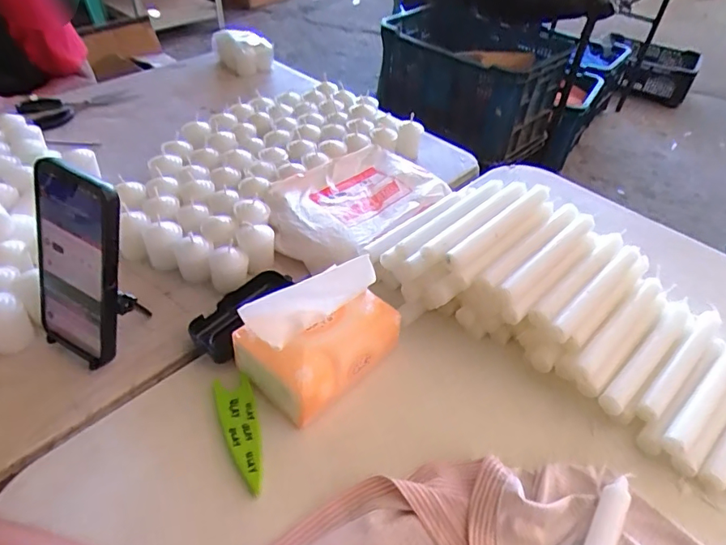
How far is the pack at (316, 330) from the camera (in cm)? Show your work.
Opposite edges: (240, 370), (370, 261)
True size parallel to the image plane ≈ 14.7 cm
Size in the image = √((370 - 240)² + (370 - 261)²) = 170 px
Focal length ≈ 510 px
Distance from the camera = focal length × true size / size in the image = 510 × 14.7 / 170 = 44.1 cm
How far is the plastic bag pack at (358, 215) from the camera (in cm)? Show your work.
Opposite edges: (276, 251), (448, 184)
True size parallel to the image plane ≈ 21.5 cm
Size in the image = √((448 - 276)² + (251 - 184)²) = 185 px
Distance from the camera = focal length × true size / size in the image = 510 × 21.5 / 185 = 59.3 cm
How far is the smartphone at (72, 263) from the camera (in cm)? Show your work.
Opposite edges: (77, 170), (76, 354)
True size parallel to the image plane ≈ 14.8 cm
Size in the image = √((77 - 76)² + (354 - 170)²) = 184 px
Distance from the camera = focal length × true size / size in the image = 510 × 14.8 / 184 = 41.0 cm
